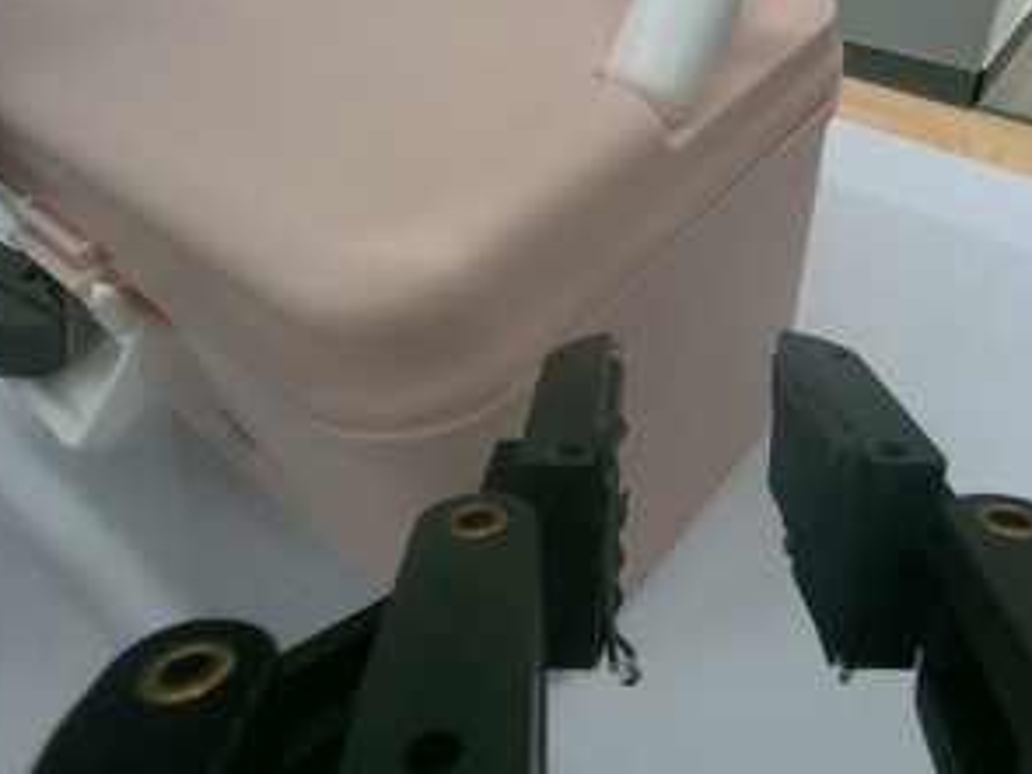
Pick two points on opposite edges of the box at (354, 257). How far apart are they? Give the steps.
True size ≈ 18.2 cm
Edge pixels: (36, 257), (802, 257)
Size in the image = 802 − 36 = 766 px
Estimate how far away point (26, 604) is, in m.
0.242
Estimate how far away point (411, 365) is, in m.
0.118
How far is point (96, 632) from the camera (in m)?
0.235
